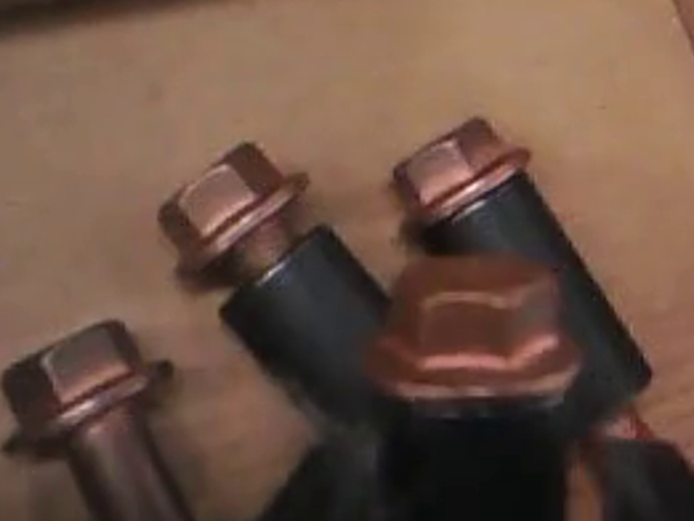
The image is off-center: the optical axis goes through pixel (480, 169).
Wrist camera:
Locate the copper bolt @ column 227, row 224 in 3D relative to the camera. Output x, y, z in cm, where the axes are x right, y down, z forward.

[-3.3, 0.7, 17.0]

